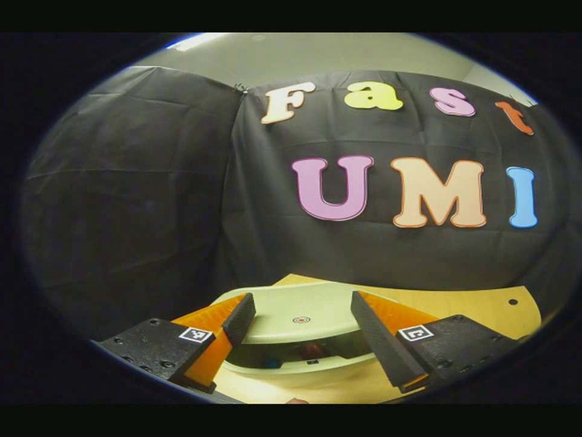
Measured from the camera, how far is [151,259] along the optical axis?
52.1 centimetres

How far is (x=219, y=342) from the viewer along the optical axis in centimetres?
7.5

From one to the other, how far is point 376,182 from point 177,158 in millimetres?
728

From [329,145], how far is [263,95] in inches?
21.26

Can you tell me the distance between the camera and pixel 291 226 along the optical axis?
84.1cm

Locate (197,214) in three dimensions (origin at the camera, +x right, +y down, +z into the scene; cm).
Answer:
(-37.7, -1.9, 70.8)

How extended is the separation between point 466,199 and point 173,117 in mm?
1116

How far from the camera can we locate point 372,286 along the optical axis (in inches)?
27.67

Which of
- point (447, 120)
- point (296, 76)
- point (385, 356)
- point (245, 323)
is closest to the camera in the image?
point (385, 356)

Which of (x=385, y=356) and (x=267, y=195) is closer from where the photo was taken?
(x=385, y=356)

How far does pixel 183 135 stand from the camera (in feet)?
1.969

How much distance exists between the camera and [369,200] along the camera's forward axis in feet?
2.051

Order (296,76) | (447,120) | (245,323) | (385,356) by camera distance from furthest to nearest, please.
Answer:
(296,76) → (447,120) → (245,323) → (385,356)

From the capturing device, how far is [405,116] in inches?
20.47

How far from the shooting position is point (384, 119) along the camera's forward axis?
55.8cm

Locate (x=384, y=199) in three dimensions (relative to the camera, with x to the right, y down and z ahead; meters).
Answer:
(0.317, -0.075, 0.595)

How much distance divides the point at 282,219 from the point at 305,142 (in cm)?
38.5

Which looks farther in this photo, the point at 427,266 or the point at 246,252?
the point at 246,252

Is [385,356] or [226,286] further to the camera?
[226,286]

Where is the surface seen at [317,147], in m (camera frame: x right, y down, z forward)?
(0.097, -0.308, 0.682)

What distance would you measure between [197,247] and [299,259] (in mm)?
461

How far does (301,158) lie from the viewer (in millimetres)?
724

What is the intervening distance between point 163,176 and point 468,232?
1.095 metres
